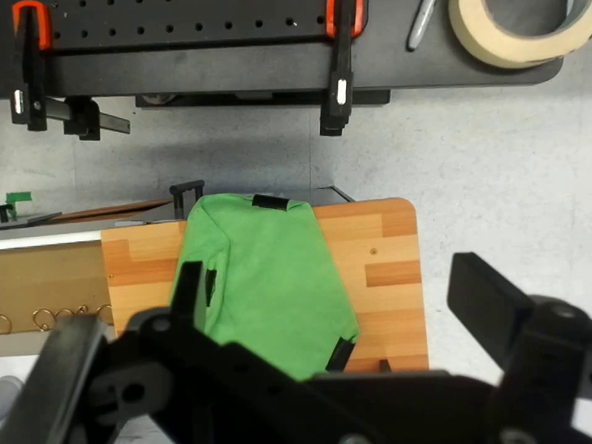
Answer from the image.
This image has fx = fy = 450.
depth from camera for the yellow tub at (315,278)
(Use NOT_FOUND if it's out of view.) NOT_FOUND
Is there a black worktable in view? Yes.
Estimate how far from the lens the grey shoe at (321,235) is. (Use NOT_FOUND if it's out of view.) NOT_FOUND
